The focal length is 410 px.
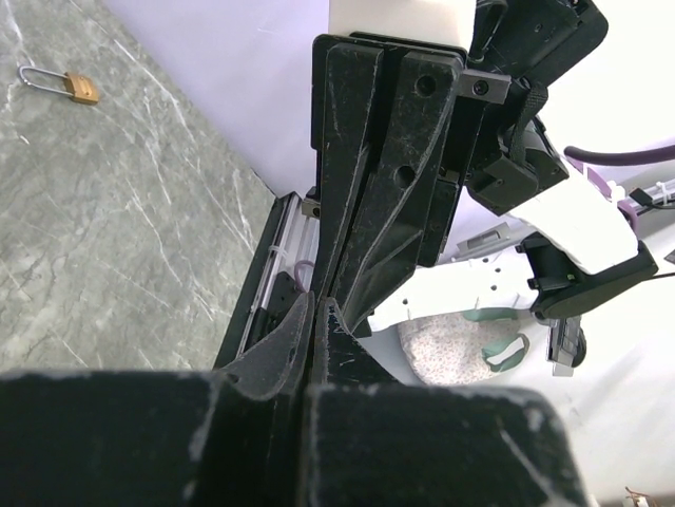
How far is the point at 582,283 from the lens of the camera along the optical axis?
42.4cm

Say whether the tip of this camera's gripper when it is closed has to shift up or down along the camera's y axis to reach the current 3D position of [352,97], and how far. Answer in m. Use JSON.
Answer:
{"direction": "up", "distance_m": 0.078}

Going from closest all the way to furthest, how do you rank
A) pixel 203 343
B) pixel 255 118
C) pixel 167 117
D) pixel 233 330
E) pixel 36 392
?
1. pixel 36 392
2. pixel 203 343
3. pixel 233 330
4. pixel 167 117
5. pixel 255 118

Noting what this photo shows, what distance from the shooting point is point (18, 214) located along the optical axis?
349 mm

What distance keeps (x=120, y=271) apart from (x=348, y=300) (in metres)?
0.332

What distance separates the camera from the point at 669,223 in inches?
32.29

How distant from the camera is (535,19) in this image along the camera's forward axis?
0.647 ft

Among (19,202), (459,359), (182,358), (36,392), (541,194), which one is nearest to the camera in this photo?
(36,392)

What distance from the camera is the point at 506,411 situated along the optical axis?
0.033m

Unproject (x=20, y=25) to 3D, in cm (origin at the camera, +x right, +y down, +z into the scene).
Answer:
(-32.2, -23.4, 41.7)

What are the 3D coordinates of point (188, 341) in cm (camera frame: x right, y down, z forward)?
(-16.1, 9.3, 44.7)

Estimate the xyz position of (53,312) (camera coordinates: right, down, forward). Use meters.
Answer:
(-0.238, 0.047, 0.343)

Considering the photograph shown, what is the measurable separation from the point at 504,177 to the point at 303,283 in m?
0.448

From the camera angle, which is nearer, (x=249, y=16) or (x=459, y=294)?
(x=459, y=294)

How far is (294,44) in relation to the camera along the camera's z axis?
588mm

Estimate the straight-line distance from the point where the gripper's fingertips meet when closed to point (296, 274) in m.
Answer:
0.523

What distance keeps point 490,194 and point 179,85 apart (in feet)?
1.680

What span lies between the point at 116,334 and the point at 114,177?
17.3 cm

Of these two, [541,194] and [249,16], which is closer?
[541,194]

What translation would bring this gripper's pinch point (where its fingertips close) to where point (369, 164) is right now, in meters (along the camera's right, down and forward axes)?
(0.019, -0.054, 0.016)

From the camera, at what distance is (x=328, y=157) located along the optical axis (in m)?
0.165

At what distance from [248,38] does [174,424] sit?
65.1cm

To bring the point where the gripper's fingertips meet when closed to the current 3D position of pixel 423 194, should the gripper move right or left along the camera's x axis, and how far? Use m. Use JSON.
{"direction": "right", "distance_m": 0.044}

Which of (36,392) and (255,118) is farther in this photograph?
(255,118)

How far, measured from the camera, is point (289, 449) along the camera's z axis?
0.059 meters

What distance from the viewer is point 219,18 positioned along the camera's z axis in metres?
0.569

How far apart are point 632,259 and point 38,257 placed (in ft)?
1.782
